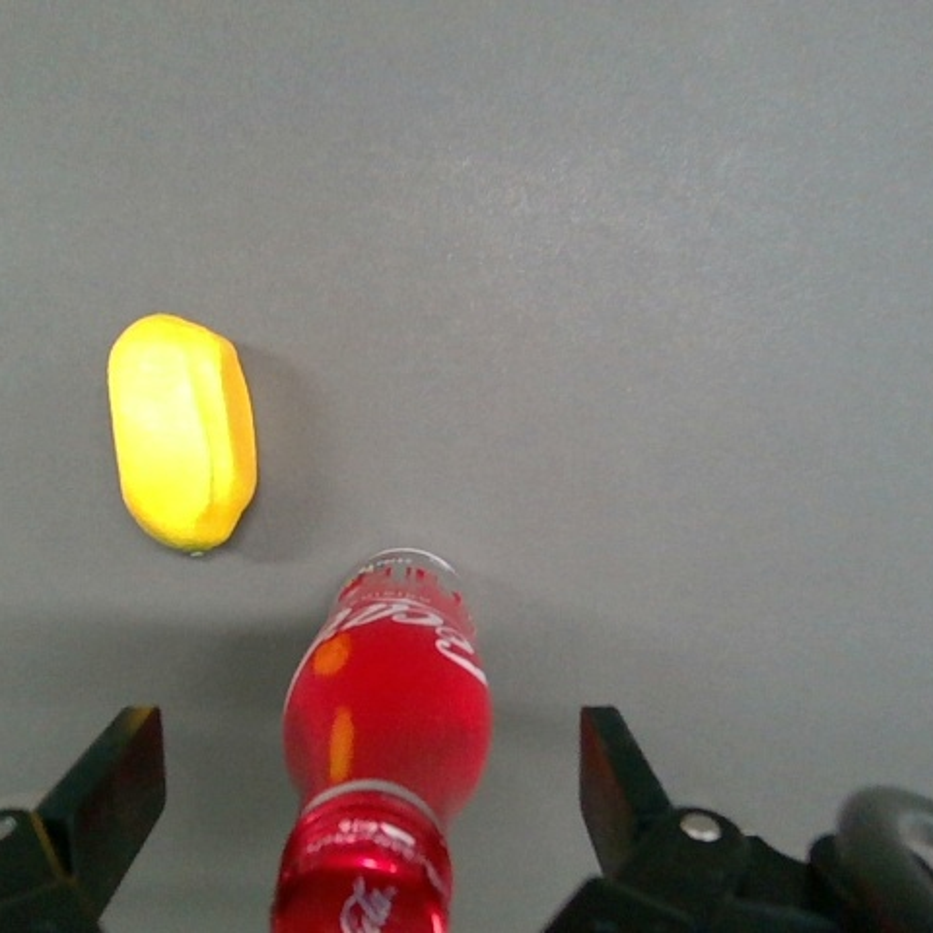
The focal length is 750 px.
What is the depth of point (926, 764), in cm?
29.3
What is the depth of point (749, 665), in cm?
28.9
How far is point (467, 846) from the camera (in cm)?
29.2
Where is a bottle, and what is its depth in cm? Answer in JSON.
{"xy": [389, 700], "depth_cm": 14.7}
